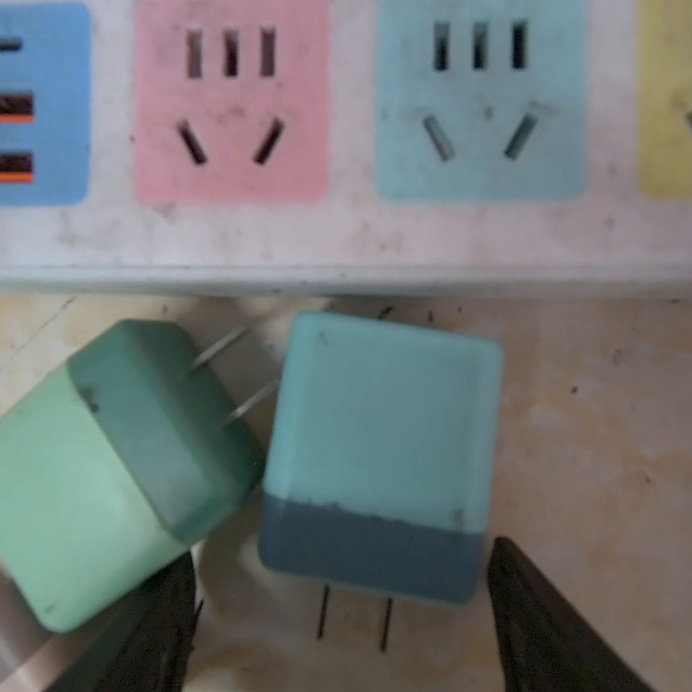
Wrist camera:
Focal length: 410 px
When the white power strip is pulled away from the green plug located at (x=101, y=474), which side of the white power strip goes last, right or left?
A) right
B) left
B
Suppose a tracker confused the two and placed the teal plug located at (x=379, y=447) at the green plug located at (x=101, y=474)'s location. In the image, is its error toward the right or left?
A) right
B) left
B
